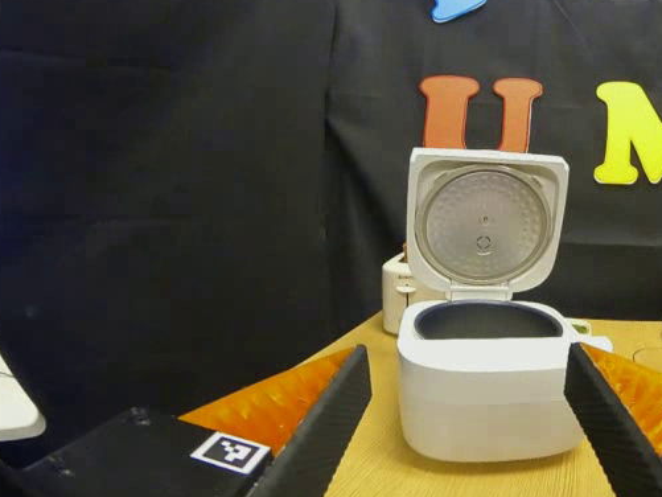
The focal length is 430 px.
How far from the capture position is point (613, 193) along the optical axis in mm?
822

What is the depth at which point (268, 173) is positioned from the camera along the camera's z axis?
3.237 feet

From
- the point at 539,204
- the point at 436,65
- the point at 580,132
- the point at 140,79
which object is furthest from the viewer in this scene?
the point at 436,65

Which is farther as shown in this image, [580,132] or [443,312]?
[580,132]

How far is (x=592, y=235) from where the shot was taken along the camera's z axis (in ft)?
2.825

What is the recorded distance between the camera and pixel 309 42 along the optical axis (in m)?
0.965

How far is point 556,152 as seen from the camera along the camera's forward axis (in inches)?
34.51

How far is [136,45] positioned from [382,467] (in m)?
0.850

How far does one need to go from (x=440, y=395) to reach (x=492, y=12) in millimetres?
1028

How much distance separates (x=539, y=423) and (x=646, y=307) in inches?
28.37

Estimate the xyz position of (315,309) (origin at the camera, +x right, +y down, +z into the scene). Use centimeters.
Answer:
(-5.2, 19.3, 117.2)

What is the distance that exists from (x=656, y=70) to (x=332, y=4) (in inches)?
35.27

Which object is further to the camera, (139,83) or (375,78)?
(375,78)

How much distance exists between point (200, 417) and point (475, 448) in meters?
0.370

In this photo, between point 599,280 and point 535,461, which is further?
point 599,280

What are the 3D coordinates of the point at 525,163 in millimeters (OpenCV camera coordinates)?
(260, -129, 513)

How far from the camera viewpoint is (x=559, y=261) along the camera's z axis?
909 millimetres

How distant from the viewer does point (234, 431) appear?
10.5cm

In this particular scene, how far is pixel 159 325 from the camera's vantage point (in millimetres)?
851

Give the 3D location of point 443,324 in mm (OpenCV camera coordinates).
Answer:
(146, 121, 559)

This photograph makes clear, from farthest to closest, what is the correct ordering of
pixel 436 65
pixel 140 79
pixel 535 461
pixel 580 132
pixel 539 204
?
pixel 436 65
pixel 580 132
pixel 140 79
pixel 539 204
pixel 535 461

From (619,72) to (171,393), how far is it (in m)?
1.389

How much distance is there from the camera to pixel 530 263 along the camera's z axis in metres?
0.566
